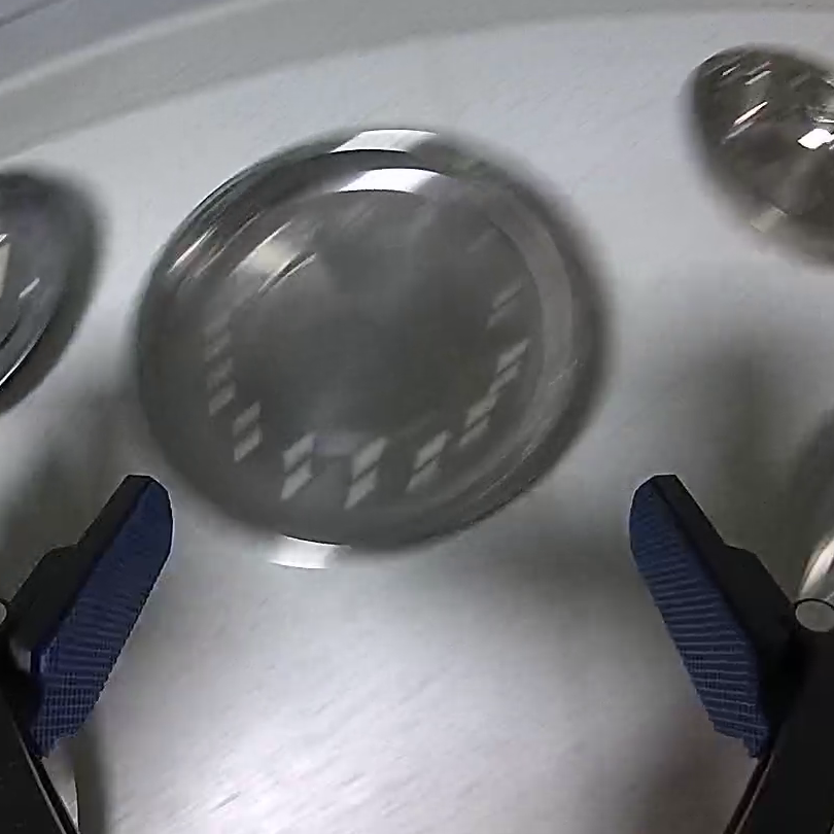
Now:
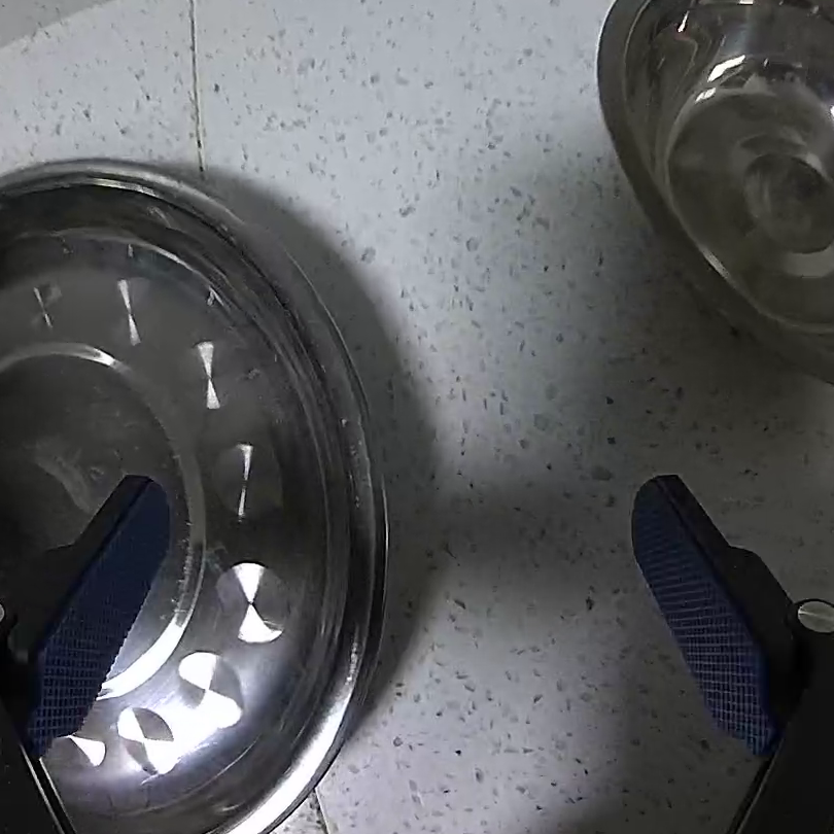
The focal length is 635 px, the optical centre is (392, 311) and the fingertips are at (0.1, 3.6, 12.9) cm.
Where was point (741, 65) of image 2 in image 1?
[758, 113]
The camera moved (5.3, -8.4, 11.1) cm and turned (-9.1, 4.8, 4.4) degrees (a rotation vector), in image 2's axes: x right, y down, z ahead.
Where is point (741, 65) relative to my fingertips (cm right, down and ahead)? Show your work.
Match in image 1: (758, 113)
Lens distortion: too large to triangulate
Depth by eye ~ 15.3 cm
Right of the camera ~ 10.1 cm
Down from the camera ~ -7.1 cm
Offset = (right, down, depth) - fingertips = (10.1, -7.1, 15.3) - (0.1, 3.6, 12.9) = (10.0, -10.7, 2.4) cm
Is that point where the fingertips would close? no
